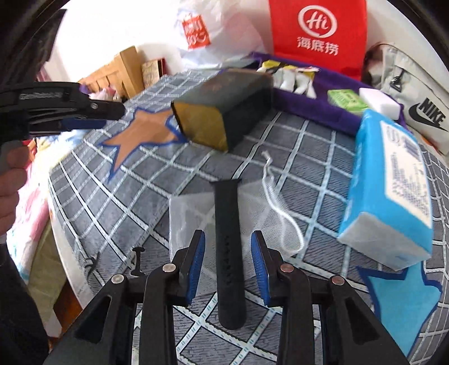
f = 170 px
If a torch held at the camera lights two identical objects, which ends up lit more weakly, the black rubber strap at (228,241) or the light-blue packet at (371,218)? the black rubber strap
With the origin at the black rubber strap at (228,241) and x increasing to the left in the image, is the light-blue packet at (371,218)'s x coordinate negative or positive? negative
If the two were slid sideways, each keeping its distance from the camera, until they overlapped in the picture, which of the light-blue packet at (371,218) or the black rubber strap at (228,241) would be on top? the light-blue packet
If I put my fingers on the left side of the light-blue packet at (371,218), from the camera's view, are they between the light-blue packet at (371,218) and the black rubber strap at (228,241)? yes
